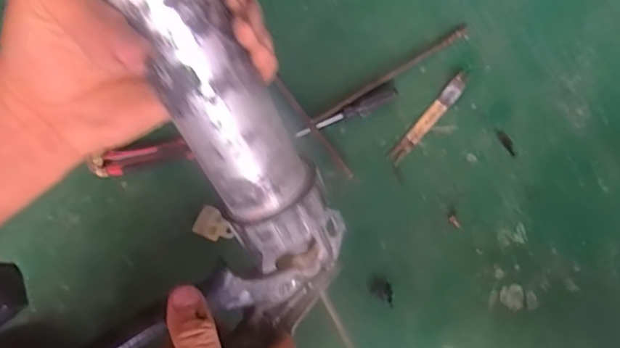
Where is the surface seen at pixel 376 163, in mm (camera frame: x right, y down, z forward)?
(92, -15, 704)

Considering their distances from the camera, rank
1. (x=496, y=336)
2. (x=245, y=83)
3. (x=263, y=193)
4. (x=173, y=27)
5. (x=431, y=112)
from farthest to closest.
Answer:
1. (x=431, y=112)
2. (x=496, y=336)
3. (x=263, y=193)
4. (x=245, y=83)
5. (x=173, y=27)

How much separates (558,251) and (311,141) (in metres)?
0.36

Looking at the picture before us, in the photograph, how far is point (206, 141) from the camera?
26.7 centimetres

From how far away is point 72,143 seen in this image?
259 mm

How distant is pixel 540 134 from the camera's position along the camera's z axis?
2.401 ft

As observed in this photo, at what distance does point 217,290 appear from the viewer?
1.047 feet

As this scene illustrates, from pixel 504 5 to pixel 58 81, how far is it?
2.386ft

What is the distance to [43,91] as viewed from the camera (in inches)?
9.54

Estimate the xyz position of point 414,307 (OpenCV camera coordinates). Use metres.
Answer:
(0.135, 0.171, 0.651)

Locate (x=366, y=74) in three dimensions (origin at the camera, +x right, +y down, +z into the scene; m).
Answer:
(0.085, -0.152, 0.771)

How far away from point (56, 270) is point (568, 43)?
2.644 ft

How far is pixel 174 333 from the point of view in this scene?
0.916 feet

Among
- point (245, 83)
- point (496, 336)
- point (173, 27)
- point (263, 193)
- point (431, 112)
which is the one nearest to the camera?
point (173, 27)

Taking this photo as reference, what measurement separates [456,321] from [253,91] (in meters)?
0.49

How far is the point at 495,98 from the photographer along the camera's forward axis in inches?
29.50

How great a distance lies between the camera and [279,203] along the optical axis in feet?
0.98

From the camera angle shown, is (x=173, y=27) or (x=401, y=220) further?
(x=401, y=220)

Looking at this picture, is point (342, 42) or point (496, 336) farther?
point (342, 42)

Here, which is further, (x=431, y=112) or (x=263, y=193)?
(x=431, y=112)

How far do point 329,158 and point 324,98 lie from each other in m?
0.11

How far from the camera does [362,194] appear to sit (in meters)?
0.69

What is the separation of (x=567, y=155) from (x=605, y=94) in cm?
11.9
